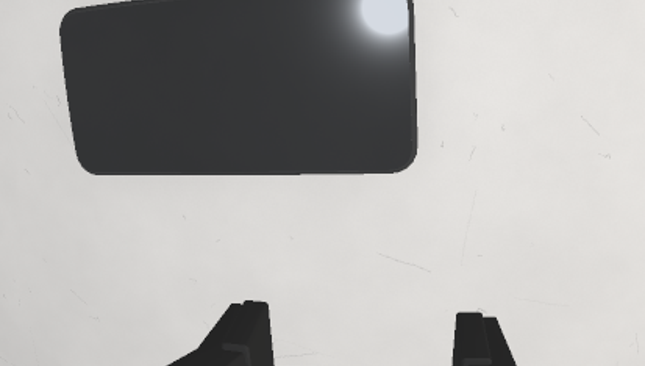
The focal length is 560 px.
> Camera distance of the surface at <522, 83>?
20 cm
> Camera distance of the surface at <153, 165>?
23 cm
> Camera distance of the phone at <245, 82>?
21 cm
